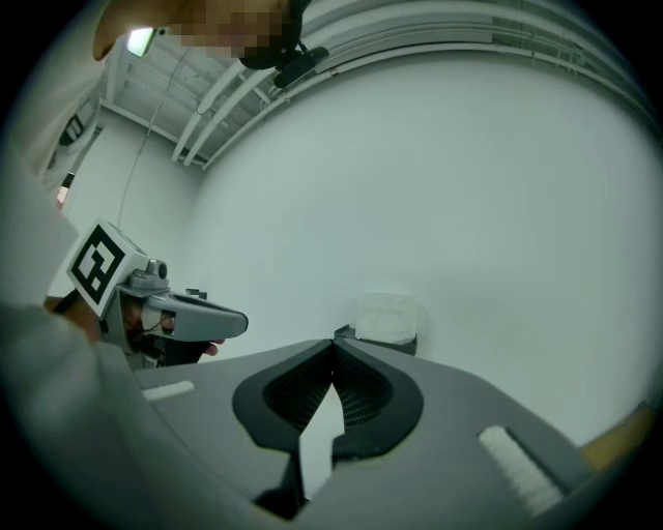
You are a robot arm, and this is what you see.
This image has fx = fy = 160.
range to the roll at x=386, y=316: 10.8 in
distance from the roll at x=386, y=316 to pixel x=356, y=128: 27.0 in
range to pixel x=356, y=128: 20.3 in
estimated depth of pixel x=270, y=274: 22.1 in
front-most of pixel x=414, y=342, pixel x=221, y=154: pixel x=414, y=342
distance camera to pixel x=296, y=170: 24.4 in
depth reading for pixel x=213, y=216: 39.8 in
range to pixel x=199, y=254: 40.8 in
